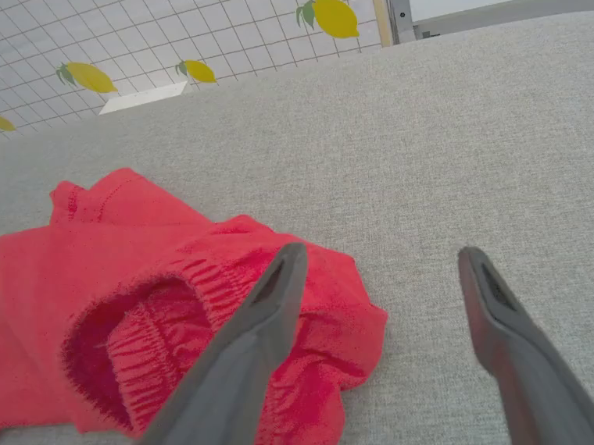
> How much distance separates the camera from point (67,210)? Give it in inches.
Roughly 11 in.
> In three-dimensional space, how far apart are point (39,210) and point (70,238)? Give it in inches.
They're about 5 in apart.
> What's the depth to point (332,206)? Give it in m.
Maybe 0.23 m.
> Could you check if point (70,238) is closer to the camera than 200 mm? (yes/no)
No
